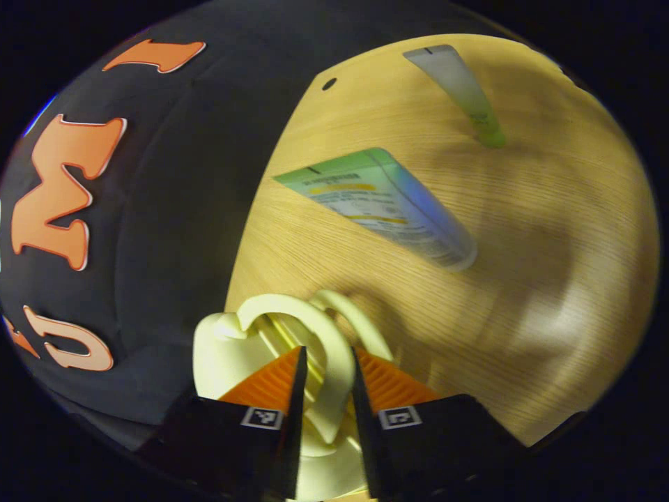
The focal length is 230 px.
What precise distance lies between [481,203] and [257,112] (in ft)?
1.760

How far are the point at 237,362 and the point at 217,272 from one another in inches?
19.09

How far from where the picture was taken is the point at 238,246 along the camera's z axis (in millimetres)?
595

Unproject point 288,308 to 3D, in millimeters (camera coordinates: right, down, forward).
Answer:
(-34, 48, 155)

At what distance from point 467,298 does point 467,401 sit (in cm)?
11.6

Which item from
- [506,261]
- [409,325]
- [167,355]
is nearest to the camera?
[506,261]

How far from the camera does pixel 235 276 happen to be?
58.8 centimetres

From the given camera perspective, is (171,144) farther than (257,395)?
Yes

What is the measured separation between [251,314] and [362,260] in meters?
0.136

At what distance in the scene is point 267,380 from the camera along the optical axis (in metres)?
0.088

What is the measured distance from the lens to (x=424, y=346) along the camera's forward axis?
6.87 inches

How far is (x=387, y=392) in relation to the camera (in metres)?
0.079

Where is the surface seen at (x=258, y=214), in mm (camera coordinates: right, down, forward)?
(-187, -104, 525)

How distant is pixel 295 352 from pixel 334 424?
0.193ft

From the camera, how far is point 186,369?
52.5 centimetres

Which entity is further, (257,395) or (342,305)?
(342,305)

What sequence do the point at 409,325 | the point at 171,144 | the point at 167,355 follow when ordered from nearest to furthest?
the point at 409,325 → the point at 171,144 → the point at 167,355

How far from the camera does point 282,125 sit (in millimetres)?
499

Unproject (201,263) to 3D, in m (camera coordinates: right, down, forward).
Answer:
(-0.355, 0.036, 0.521)

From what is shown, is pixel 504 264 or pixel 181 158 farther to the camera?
pixel 181 158

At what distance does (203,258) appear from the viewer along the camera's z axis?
0.520m

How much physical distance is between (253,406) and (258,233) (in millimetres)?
475

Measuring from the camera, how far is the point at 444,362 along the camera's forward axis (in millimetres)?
155
